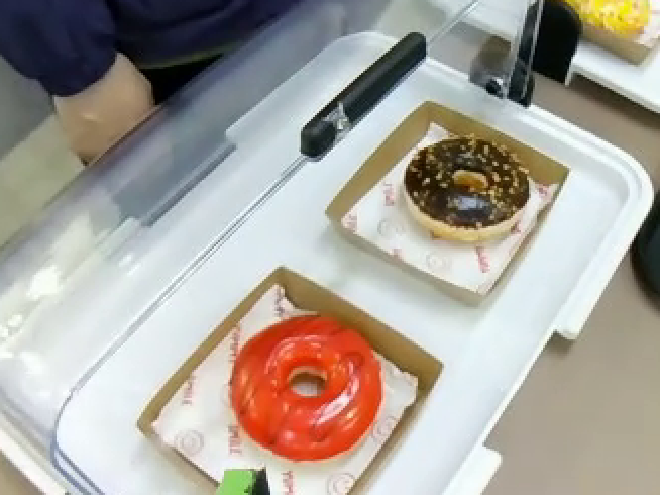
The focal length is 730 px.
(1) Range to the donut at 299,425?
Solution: Depth: 406 millimeters.
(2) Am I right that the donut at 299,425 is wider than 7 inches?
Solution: No
